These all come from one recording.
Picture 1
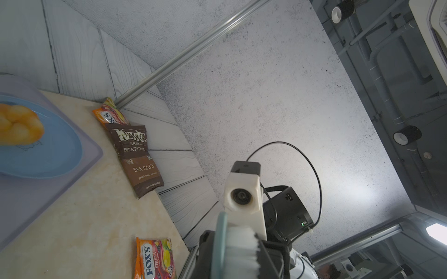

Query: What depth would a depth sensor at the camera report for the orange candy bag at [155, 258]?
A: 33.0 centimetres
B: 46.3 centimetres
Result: B
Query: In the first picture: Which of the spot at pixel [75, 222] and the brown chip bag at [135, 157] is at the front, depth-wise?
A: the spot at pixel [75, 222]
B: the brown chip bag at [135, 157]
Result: A
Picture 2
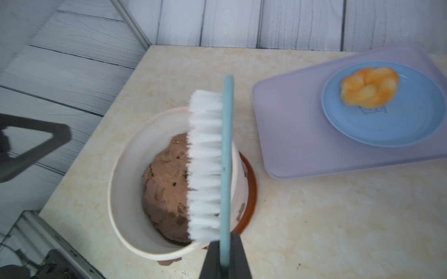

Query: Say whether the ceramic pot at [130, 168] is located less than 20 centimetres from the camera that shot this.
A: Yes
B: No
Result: B
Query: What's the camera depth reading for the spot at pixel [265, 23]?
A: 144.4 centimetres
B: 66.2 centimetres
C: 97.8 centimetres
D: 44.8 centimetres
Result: D
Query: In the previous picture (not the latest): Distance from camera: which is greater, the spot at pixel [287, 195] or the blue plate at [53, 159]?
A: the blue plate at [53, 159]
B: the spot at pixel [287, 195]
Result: A
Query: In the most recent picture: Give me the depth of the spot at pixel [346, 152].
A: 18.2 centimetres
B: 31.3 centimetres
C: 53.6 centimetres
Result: B
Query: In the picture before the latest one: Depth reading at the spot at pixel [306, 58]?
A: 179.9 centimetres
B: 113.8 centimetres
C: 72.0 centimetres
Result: C
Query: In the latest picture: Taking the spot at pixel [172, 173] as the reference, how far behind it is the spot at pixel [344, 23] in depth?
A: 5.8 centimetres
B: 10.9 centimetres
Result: B
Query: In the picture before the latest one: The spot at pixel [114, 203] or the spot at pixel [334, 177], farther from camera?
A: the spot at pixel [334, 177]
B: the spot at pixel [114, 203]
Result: A
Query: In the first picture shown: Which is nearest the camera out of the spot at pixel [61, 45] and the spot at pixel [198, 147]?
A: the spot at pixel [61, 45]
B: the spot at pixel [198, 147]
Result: A
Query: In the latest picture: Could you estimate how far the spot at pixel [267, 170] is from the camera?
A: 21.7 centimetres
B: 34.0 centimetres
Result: B
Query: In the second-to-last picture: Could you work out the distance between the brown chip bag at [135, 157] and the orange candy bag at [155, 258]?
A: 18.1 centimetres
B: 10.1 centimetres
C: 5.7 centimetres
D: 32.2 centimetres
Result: D
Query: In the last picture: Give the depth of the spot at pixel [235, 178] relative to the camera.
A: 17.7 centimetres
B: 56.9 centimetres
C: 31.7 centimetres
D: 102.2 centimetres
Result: A
